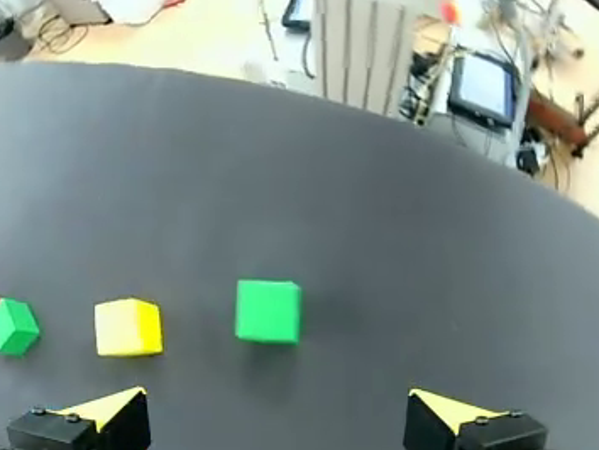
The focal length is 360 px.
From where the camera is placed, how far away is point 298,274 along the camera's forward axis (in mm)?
214

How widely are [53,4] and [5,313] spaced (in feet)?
6.994

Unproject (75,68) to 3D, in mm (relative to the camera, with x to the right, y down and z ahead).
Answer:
(-239, -181, 308)

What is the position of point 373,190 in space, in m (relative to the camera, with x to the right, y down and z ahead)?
(0.048, -0.023, 0.231)

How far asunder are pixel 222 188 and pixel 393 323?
0.463 ft

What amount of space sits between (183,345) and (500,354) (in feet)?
0.655

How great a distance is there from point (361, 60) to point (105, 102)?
417 mm

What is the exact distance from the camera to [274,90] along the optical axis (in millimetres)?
267

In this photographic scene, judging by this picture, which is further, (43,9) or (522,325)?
(43,9)

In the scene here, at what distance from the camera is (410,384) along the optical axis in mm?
187

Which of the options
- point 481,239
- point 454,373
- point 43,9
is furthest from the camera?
point 43,9

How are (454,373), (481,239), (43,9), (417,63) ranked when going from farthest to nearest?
(43,9) → (417,63) → (481,239) → (454,373)

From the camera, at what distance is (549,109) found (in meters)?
1.032

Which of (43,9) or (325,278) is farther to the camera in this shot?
(43,9)

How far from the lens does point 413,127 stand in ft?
0.811

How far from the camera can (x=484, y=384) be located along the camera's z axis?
18.2cm

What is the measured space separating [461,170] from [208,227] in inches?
7.02

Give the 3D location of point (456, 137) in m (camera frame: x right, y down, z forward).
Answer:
(0.355, -0.204, 0.741)

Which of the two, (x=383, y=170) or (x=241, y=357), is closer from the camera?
(x=241, y=357)

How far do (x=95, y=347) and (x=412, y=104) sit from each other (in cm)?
96.8

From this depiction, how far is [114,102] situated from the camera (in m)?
0.280

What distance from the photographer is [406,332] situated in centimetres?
19.8

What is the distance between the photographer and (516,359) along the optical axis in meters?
0.185
